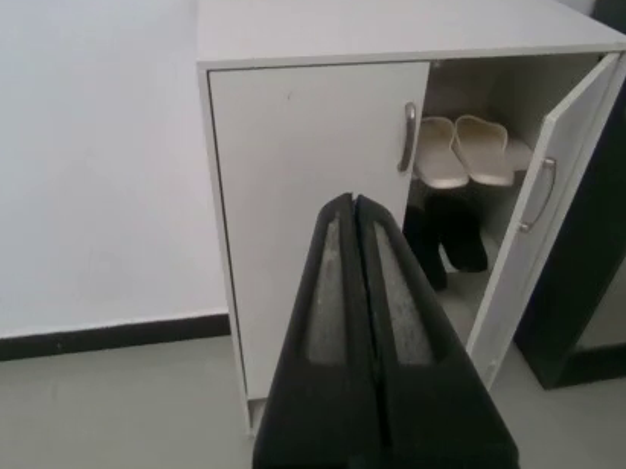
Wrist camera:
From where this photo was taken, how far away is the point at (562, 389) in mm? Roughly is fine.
About 1283mm
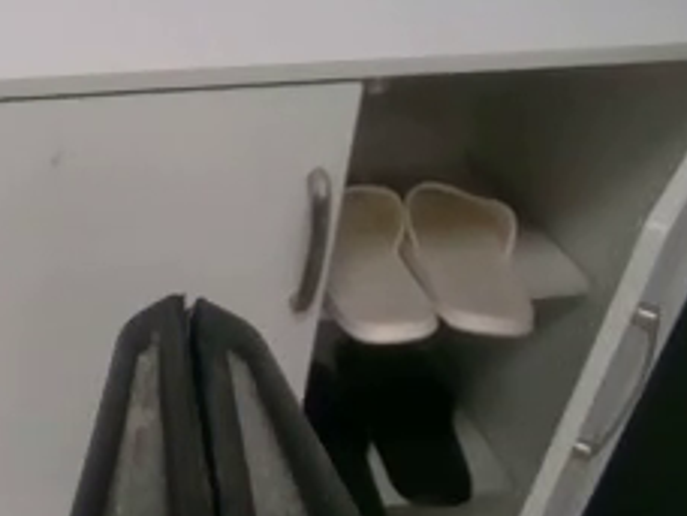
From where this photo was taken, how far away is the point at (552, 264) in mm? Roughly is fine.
About 937mm
